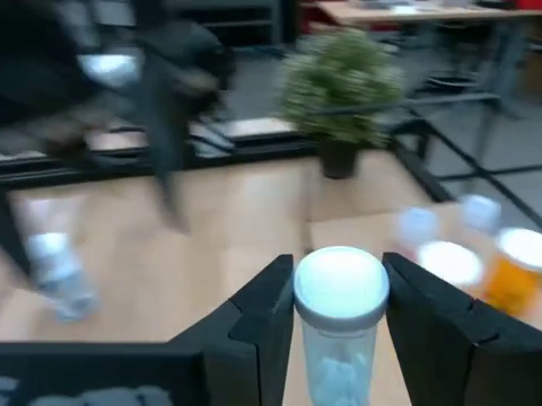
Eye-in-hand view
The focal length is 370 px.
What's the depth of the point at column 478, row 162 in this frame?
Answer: The point at column 478, row 162 sits about 210.8 cm away.
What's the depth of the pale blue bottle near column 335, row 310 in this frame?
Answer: The pale blue bottle near column 335, row 310 sits about 9.2 cm away.
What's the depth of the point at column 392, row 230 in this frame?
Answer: The point at column 392, row 230 sits about 39.6 cm away.
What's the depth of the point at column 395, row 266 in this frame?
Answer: The point at column 395, row 266 sits about 9.1 cm away.
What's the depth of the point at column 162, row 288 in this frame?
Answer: The point at column 162, row 288 sits about 41.9 cm away.
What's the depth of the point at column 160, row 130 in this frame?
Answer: The point at column 160, row 130 sits about 18.2 cm away.
